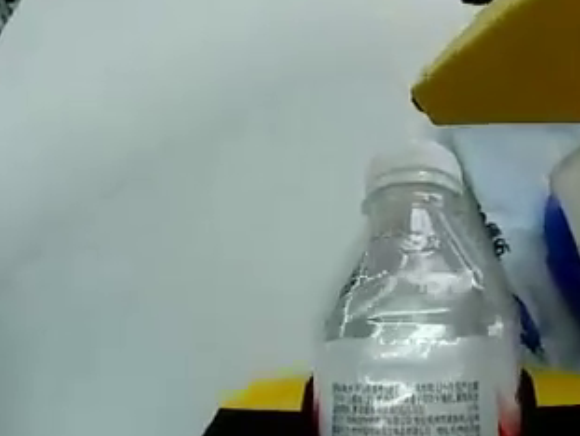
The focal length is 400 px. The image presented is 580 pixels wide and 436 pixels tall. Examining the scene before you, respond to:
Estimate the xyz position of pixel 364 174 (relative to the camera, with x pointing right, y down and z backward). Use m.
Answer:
(0.032, -0.019, -0.166)

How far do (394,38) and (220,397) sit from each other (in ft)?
0.67

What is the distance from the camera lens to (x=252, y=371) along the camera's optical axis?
138 mm

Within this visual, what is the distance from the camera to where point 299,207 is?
0.545 ft

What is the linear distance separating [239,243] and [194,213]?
0.096 feet

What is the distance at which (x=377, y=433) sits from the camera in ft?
0.25

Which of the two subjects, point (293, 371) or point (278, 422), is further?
point (293, 371)

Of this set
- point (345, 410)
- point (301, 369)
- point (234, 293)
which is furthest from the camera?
point (234, 293)

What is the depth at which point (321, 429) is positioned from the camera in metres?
0.08

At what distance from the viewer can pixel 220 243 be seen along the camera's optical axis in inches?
6.58

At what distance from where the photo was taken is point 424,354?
0.08 meters

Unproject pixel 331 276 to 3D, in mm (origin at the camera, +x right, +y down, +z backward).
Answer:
(15, 22, -148)

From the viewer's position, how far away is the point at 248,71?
0.720ft

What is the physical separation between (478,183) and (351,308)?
0.280ft

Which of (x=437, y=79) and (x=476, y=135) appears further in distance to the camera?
(x=476, y=135)

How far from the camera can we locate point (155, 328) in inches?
6.13

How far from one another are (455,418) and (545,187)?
4.40 inches

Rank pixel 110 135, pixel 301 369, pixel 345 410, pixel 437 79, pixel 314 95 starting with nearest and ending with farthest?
pixel 437 79 → pixel 345 410 → pixel 301 369 → pixel 314 95 → pixel 110 135

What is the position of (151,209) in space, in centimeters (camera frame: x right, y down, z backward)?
(-6.9, -0.4, -18.6)

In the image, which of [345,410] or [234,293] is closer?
[345,410]

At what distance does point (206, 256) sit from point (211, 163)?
4.9 cm

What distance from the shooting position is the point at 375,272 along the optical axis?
9.8 centimetres

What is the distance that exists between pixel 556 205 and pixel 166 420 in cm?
17.5
